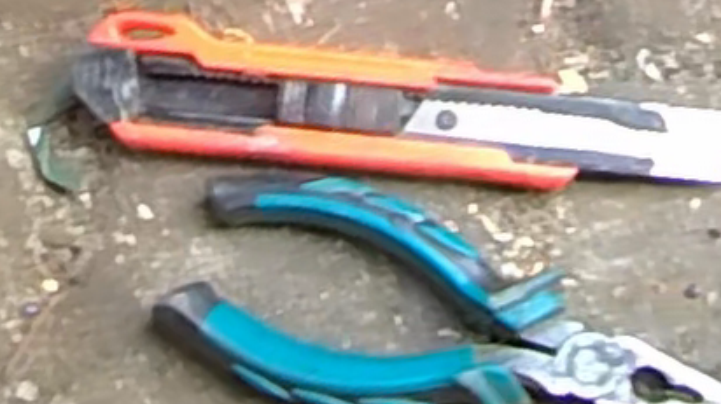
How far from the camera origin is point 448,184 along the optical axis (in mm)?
305

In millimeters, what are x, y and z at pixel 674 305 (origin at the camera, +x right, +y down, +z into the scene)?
(82, 27, 292)

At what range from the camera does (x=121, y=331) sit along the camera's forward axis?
301mm

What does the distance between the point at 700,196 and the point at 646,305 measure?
3.3 cm

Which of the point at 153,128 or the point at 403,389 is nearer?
the point at 403,389

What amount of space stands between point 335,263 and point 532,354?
2.34 inches

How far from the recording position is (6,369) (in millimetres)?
301

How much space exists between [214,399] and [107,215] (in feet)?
0.19

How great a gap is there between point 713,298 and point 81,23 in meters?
0.19

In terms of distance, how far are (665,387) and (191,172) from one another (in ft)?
0.45

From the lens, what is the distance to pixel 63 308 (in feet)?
1.00

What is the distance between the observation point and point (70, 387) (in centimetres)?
29.9

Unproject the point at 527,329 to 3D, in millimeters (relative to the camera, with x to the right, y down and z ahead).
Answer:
(41, 32, 278)

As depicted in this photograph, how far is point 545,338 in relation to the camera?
277 mm

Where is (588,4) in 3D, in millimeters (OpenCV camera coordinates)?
(65, -56, 318)

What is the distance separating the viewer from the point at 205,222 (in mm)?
307

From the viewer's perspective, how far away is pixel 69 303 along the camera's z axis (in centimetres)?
30.4

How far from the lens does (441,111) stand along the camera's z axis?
0.984ft

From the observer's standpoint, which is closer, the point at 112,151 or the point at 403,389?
the point at 403,389

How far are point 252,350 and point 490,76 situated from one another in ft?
0.31

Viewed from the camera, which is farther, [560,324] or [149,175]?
[149,175]
